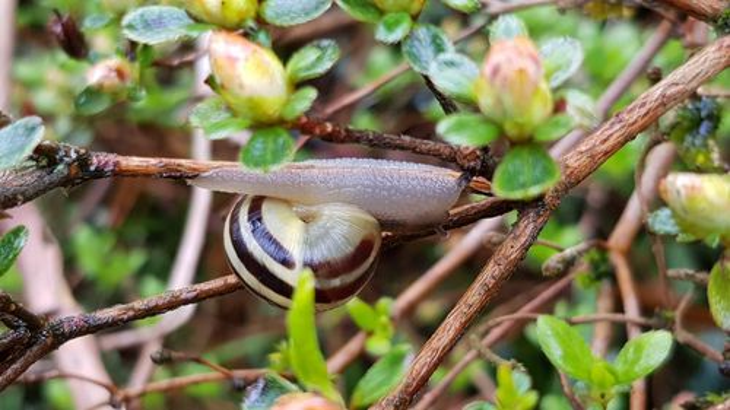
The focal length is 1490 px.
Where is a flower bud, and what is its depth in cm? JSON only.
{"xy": [514, 88], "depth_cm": 20.4}
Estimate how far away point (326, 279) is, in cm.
23.6
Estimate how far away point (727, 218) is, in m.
0.219
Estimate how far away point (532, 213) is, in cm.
22.9
